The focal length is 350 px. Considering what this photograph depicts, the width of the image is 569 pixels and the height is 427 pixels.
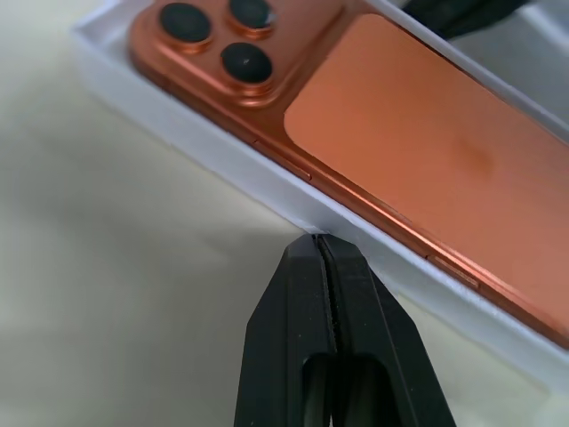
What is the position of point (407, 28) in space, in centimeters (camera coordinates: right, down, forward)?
(4.2, -6.4, 11.8)

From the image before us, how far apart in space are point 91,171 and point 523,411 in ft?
0.47

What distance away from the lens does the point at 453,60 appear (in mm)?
120

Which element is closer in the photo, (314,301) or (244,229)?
(314,301)

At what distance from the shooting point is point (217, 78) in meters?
0.08

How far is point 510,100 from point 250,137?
98 millimetres

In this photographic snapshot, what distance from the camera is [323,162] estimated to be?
86mm

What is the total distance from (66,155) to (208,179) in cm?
3.7

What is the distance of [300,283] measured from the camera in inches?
2.64

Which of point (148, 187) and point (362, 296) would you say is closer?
point (362, 296)

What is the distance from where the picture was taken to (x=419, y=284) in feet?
0.30

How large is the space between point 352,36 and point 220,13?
0.133 feet

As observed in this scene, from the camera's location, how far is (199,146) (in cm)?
9.1

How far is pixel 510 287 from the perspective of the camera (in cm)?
8.8

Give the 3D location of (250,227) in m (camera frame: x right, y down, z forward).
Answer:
(-0.009, 0.003, 0.097)

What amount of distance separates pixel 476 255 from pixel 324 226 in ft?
0.13

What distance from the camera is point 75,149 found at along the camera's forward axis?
0.298ft

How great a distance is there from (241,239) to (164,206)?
22mm

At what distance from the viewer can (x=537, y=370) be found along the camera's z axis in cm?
10.3

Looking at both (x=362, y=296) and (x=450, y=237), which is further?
(x=450, y=237)

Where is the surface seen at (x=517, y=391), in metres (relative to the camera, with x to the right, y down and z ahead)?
(0.072, 0.054, 0.106)
